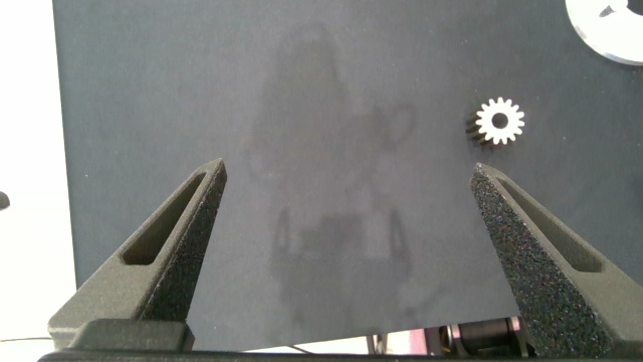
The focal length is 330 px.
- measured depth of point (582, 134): 31 cm
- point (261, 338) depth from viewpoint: 31 cm
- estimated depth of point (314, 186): 32 cm
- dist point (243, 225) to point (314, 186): 8 cm
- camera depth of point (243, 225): 32 cm
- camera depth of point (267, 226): 32 cm
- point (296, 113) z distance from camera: 32 cm
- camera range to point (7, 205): 32 cm
